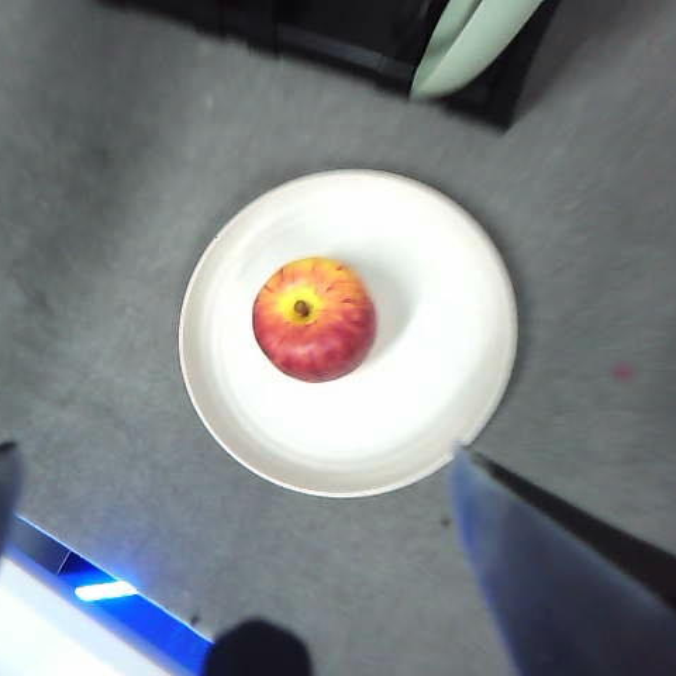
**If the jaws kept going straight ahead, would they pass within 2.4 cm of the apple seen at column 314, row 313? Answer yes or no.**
no

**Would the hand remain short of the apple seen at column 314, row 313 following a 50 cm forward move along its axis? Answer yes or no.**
no

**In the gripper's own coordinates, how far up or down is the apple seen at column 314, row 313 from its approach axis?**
4.4 cm down

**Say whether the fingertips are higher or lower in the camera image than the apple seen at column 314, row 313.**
lower

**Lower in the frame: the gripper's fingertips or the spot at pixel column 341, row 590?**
the spot at pixel column 341, row 590

